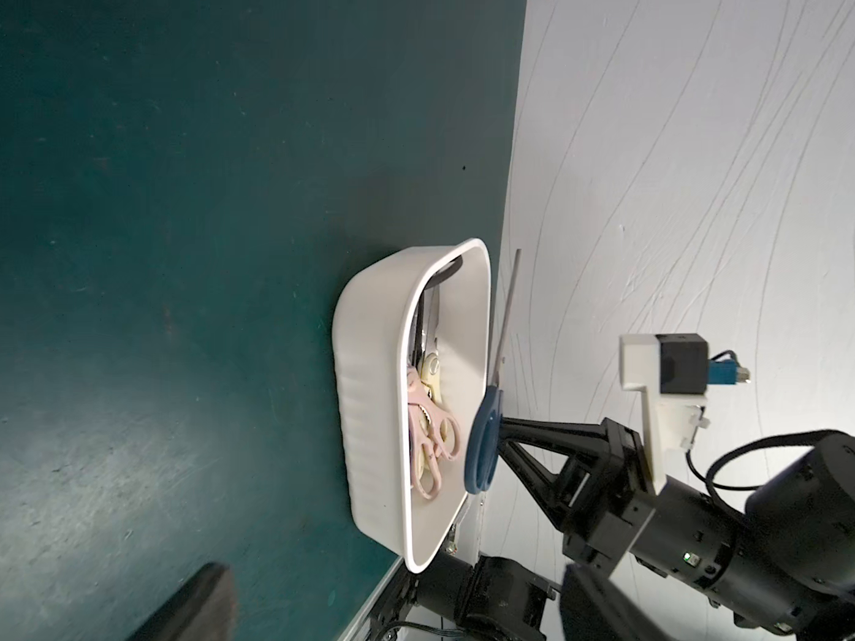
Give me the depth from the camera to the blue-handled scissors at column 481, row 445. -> The depth is 287mm.
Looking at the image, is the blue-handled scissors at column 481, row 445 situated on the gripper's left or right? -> Should be right.
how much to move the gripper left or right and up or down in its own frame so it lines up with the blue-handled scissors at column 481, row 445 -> It's 57mm to the right and 94mm down in the gripper's frame.
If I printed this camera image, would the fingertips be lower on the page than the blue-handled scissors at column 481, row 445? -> Yes.
